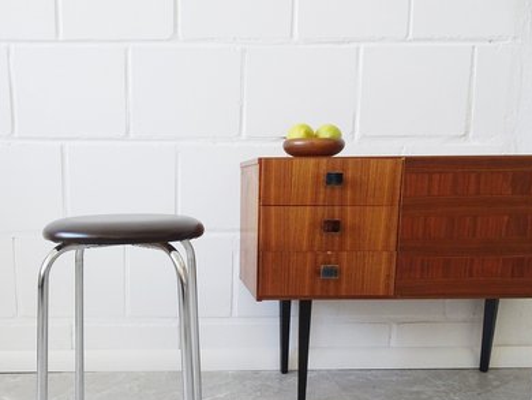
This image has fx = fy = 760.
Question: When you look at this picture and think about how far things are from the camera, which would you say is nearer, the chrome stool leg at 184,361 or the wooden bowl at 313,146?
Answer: The chrome stool leg.

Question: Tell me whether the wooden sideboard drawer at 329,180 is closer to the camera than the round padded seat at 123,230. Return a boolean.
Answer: False

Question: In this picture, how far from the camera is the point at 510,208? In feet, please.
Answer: 6.5 ft.

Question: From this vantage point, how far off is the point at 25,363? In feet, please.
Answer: 7.9 ft.

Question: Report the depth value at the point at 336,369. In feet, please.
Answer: 8.0 ft.

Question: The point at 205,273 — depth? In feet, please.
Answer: 7.9 ft.

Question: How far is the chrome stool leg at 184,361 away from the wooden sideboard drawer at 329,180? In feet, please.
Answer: 2.1 ft.

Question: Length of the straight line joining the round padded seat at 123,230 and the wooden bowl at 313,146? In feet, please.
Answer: 2.1 ft.

